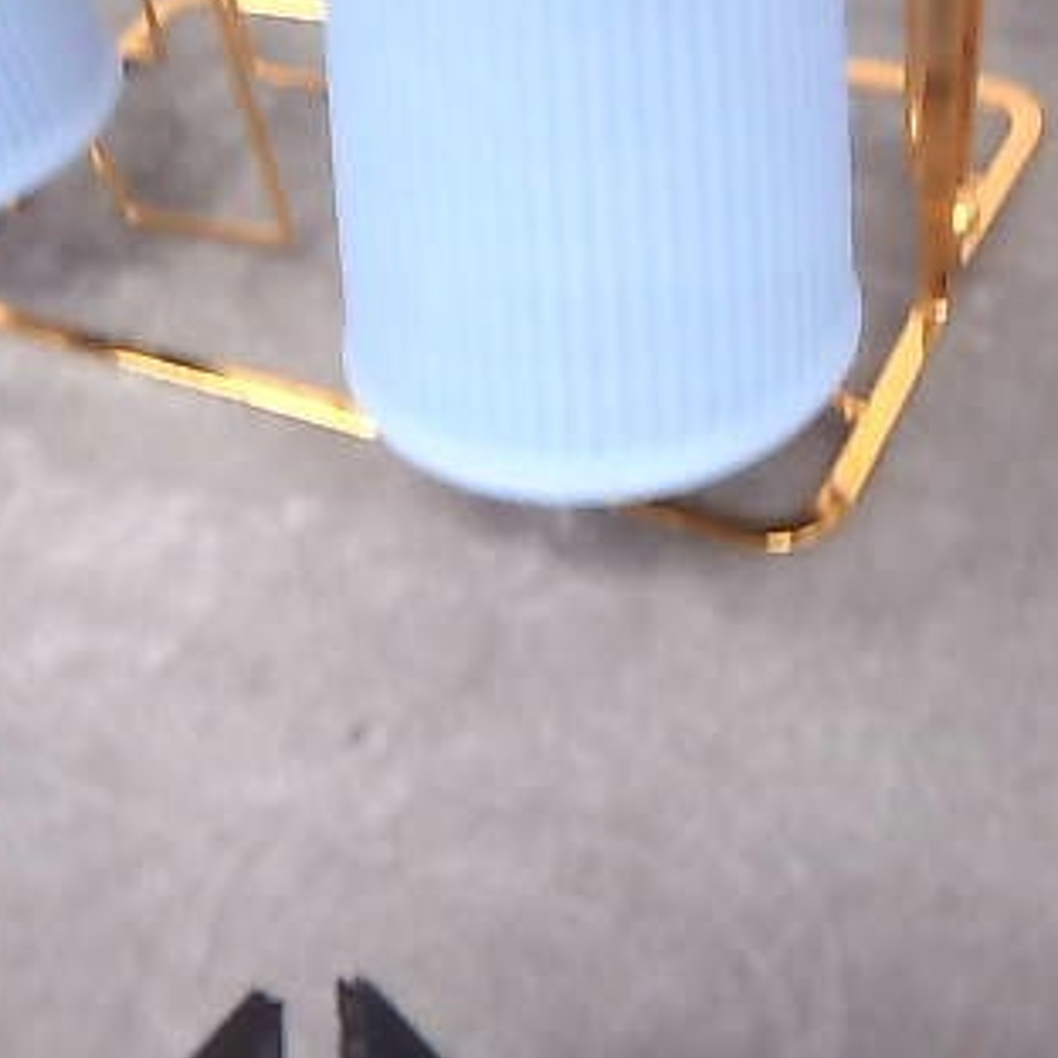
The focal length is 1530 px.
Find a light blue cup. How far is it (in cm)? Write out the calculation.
Location: (591, 103)
Edges: (339, 191), (850, 164)
Span in the image = sqrt((850 - 339)**2 + (191 - 164)**2) = 512 px
True span ~ 7.1 cm
Depth = focal length * true span / span in the image = 1530 * 7.1 / 512 = 21.2 cm
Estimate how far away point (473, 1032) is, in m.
0.230
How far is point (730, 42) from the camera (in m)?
0.191
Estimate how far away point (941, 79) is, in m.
0.249
